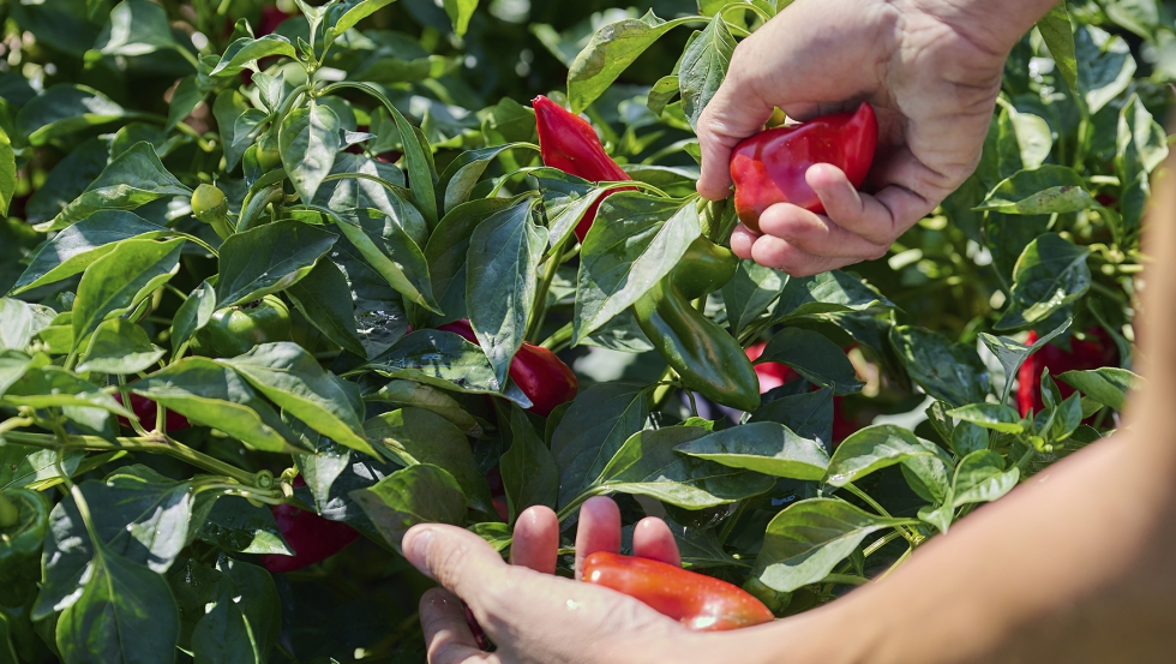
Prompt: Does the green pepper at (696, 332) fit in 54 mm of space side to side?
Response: Yes

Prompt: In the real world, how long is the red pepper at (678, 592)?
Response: 100 mm

